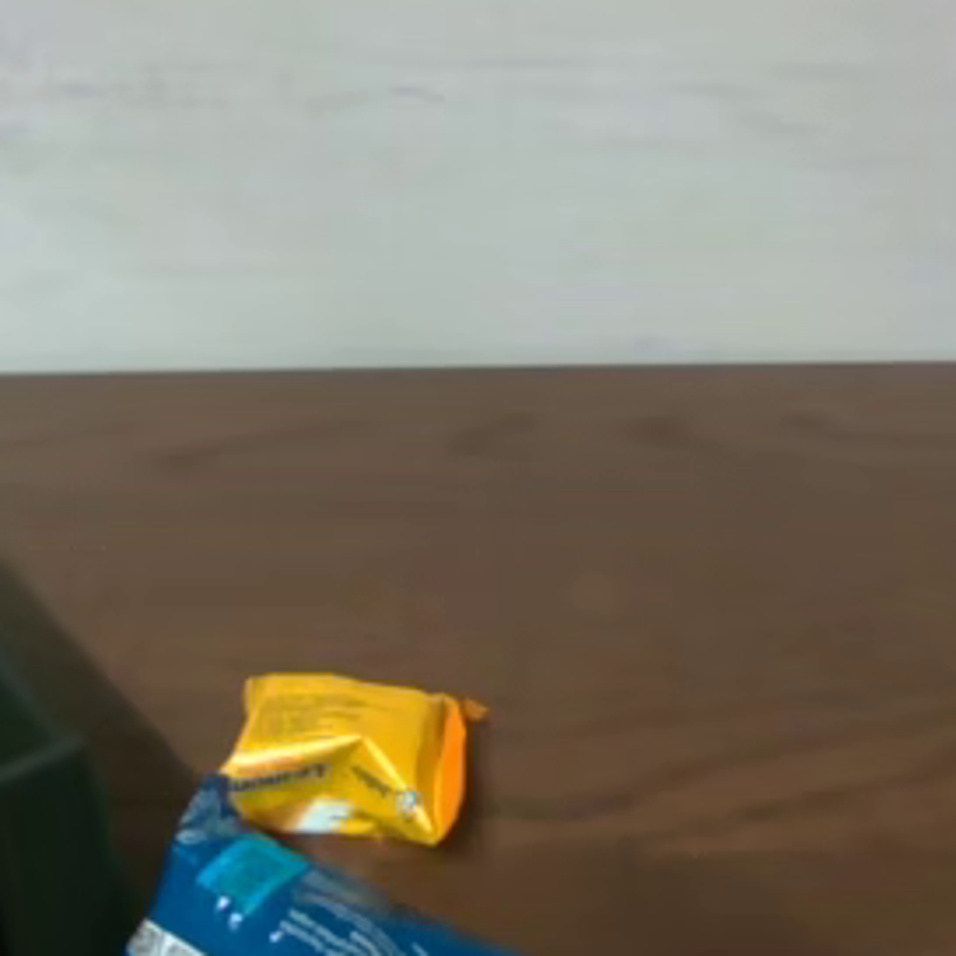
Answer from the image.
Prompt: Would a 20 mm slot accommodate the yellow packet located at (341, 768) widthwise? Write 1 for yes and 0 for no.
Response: 0

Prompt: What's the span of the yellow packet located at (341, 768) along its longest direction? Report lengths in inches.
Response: 2.4 in

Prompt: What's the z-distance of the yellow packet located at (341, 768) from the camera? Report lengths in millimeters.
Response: 308 mm

